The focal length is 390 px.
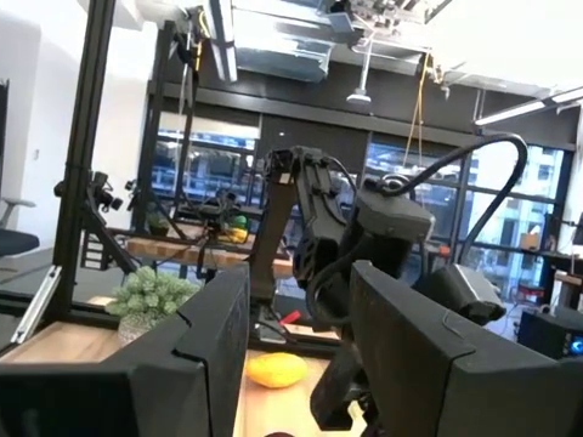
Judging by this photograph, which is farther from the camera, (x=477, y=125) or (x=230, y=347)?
(x=477, y=125)

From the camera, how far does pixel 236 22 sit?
3603mm

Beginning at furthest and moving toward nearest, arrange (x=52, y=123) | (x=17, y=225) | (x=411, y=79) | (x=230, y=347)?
(x=411, y=79) > (x=52, y=123) > (x=17, y=225) > (x=230, y=347)

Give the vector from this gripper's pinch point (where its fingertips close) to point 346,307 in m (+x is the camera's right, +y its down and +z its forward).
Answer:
(0.039, 0.055, 0.215)

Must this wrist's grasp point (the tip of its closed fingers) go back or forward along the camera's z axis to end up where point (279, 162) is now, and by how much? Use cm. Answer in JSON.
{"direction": "forward", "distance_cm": 48.2}

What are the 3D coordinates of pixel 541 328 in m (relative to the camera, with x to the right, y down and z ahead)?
(1.986, 0.875, 3.237)

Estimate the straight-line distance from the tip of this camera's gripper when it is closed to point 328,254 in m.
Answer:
0.262

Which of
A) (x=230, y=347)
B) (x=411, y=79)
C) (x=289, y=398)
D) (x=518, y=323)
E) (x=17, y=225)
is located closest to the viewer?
(x=230, y=347)

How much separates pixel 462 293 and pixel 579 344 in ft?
11.742

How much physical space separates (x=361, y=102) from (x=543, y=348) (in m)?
3.071

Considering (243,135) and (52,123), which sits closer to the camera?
(52,123)

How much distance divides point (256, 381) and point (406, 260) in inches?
15.01

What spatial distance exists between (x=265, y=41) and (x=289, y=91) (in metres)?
0.791

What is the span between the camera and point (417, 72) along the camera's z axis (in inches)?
186.40

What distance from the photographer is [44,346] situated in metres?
0.620

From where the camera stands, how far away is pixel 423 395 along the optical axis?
0.223ft

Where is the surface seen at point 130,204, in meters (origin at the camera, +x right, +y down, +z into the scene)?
(-1.013, -0.089, 2.436)

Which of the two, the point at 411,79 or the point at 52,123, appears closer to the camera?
the point at 52,123

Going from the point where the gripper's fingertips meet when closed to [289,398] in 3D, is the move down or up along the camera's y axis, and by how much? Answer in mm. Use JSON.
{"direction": "down", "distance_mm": 255}

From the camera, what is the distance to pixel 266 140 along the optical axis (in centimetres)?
459.0

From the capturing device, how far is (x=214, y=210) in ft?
6.580

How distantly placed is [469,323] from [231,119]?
4.673 meters

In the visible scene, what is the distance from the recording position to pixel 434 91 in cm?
482.8

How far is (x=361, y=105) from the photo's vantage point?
473.3 cm

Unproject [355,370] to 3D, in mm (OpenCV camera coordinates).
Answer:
(35, 85, 223)

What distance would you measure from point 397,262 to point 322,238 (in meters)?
0.078

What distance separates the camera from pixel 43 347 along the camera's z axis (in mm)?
614
